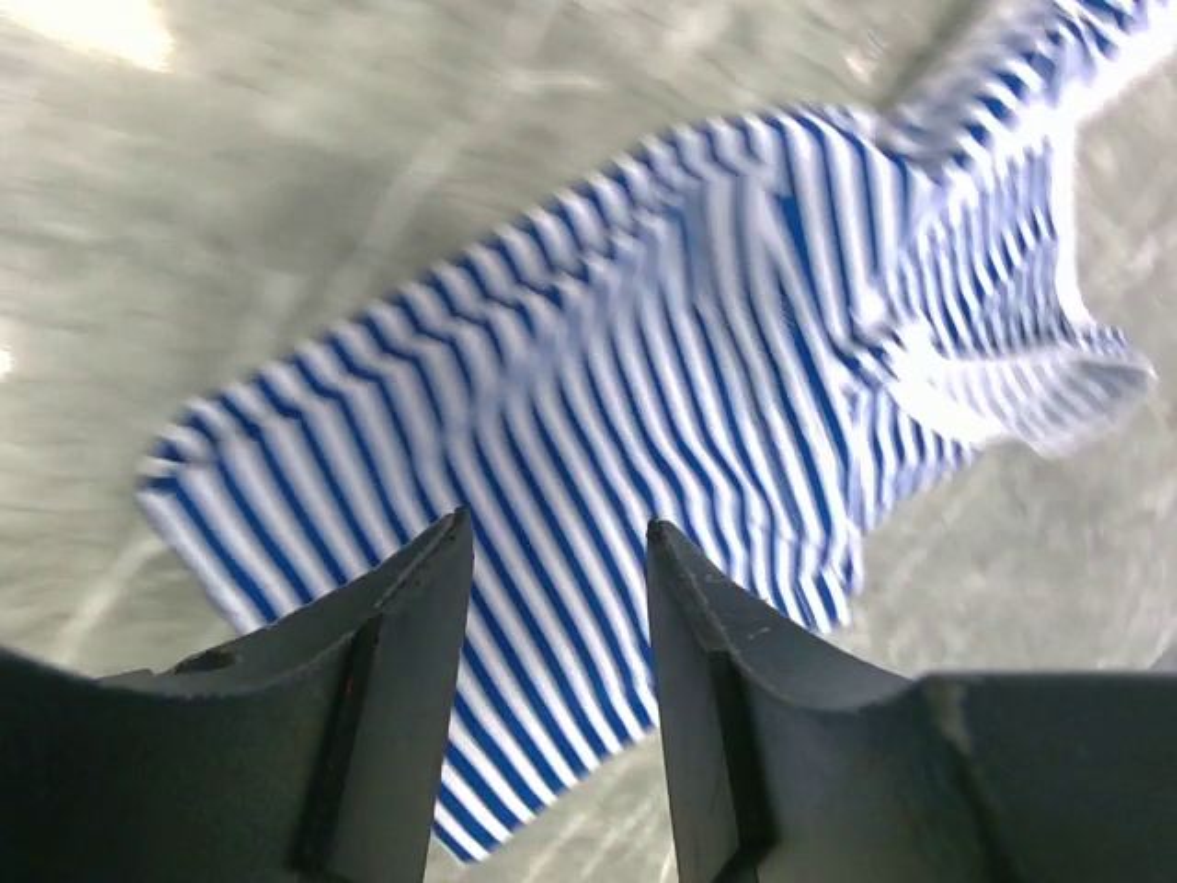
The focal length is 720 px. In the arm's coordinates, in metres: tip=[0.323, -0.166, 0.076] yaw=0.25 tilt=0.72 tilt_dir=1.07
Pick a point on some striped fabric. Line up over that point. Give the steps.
Striped fabric: at (778, 321)
Where the gripper would land: (444, 431)
Error right in the image: about 0.117 m
Error up in the image: about 0.022 m
Image right, in the arm's axes = (cos(yaw), sin(yaw)) = (cos(0.25), sin(0.25)) = (0.969, 0.247)
Image up, in the arm's axes = (-sin(yaw), cos(yaw)) = (-0.247, 0.969)
Move = error right * image right + error up * image up = 0.117 * (0.969, 0.247) + 0.022 * (-0.247, 0.969) = (0.108, 0.050) m
New position = tip + move = (0.323, -0.166) + (0.108, 0.050) = (0.431, -0.116) m
Distance to move = sqrt(0.108^2 + 0.050^2) = 0.119 m
Lined up before the move (within 0.02 m)? 0.119 >= 0.02, so no
